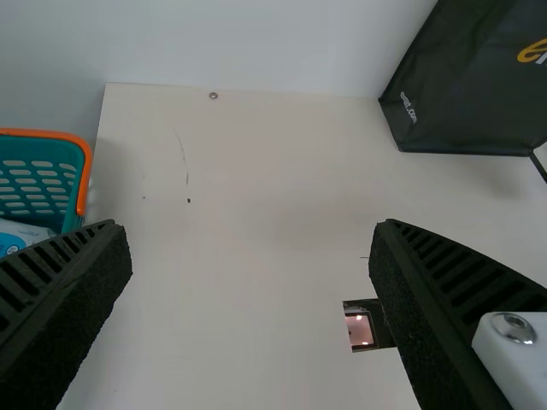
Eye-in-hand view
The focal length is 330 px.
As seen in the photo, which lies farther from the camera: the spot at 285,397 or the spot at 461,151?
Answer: That would be the spot at 461,151.
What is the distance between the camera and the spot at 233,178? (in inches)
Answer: Approximately 18.9 inches.
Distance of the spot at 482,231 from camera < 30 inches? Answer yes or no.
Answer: Yes.
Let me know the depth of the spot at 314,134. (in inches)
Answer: Close to 21.8 inches.
